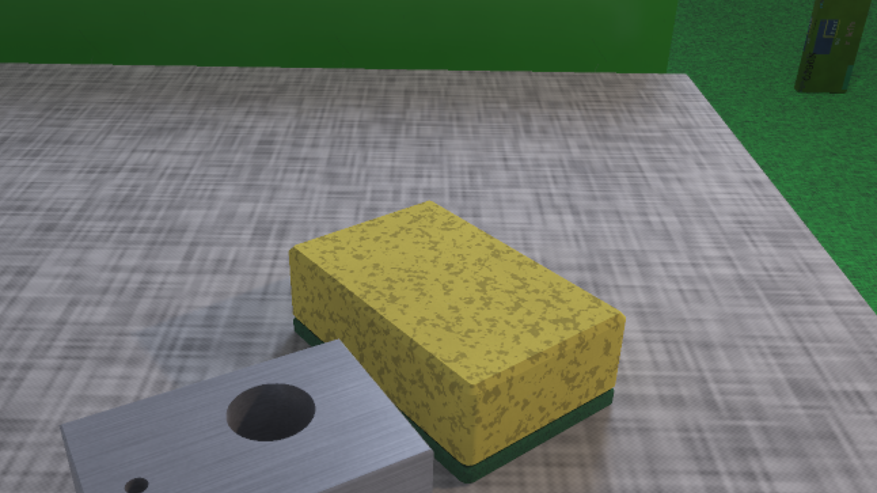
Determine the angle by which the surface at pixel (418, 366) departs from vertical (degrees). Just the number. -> 1
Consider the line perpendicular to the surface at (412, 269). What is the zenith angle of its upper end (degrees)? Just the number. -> 0
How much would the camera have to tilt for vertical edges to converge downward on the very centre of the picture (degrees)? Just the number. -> 61
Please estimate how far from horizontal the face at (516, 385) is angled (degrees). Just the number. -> 90
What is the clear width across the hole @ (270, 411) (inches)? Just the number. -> 0.7
